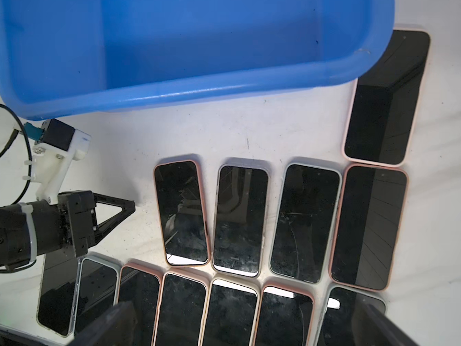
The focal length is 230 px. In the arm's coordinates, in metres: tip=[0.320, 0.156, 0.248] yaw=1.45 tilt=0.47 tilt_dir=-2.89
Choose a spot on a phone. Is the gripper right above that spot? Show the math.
Phone: at (178, 186)
Spot straight below the gripper: (276, 220)
Gap right in the image ≈ -0.146 m
Gap up in the image ≈ 0.043 m
Image right, in the arm's axes = (cos(yaw), sin(yaw)) = (cos(1.45), sin(1.45)) = (0.121, 0.993)
Image up, in the arm's axes = (-sin(yaw), cos(yaw)) = (-0.993, 0.121)
Move = gap right × image right + gap up × image up = -0.146 × (0.121, 0.993) + 0.043 × (-0.993, 0.121) = (-0.060, -0.140) m
Target = tip + move = (0.320, 0.156) + (-0.060, -0.140) = (0.260, 0.016) m
Distance to move = √((-0.060)² + (-0.140)²) = 0.152 m
Lined up (within 0.02 m)? 0.152 ≥ 0.02, so no
